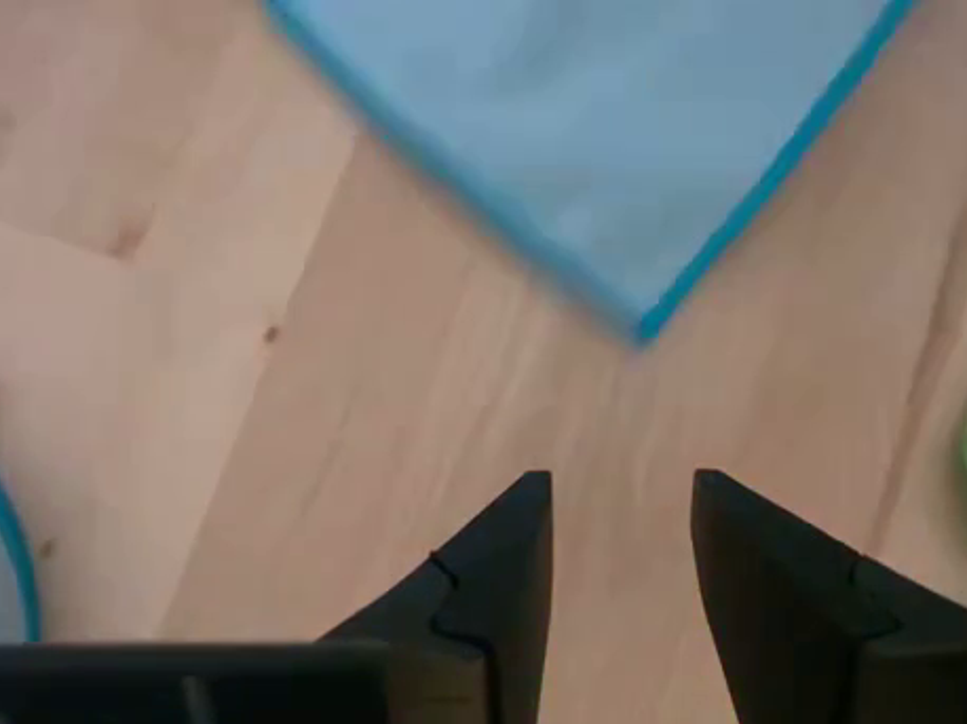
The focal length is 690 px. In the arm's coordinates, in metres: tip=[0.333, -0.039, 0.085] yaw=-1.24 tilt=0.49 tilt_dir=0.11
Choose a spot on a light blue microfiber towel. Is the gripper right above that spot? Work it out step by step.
Light blue microfiber towel: at (615, 119)
Where the gripper would land: (564, 491)
Error right in the picture: about 0.015 m
Error up in the picture: about 0.114 m
Picture right, in the arm's axes = (cos(yaw), sin(yaw)) = (cos(-1.24), sin(-1.24)) = (0.325, -0.946)
Picture up, in the arm's axes = (-sin(yaw), cos(yaw)) = (0.946, 0.325)
Move = error right * picture right + error up * picture up = 0.015 * (0.325, -0.946) + 0.114 * (0.946, 0.325) = (0.113, 0.023) m
Goal = tip + move = (0.333, -0.039) + (0.113, 0.023) = (0.446, -0.016) m
Length of the move = sqrt(0.113^2 + 0.023^2) = 0.115 m
Lined up (within 0.02 m)? 0.115 >= 0.02, so no
